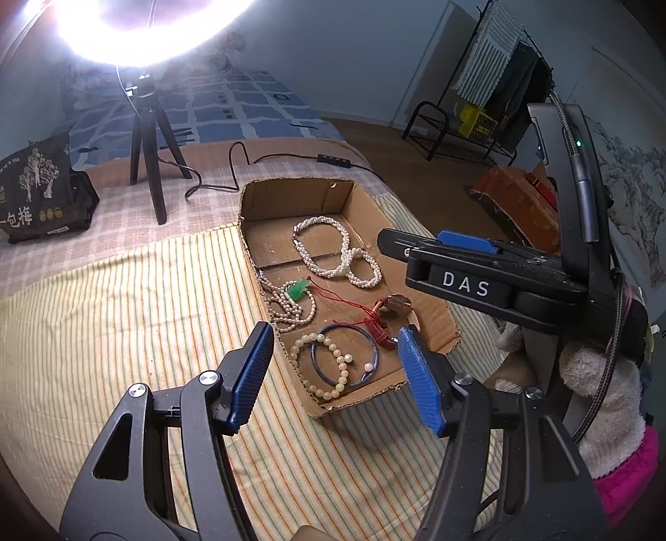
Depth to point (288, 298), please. 27 centimetres
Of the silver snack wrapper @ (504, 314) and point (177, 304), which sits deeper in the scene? no silver snack wrapper in view
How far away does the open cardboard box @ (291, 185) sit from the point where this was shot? 32 centimetres
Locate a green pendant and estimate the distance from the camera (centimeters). (296, 290), 28 centimetres
